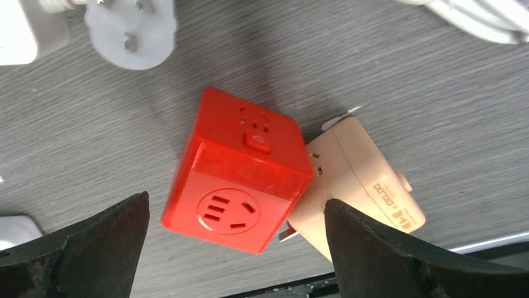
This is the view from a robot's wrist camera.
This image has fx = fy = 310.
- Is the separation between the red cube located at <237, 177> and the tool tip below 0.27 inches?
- Nope.
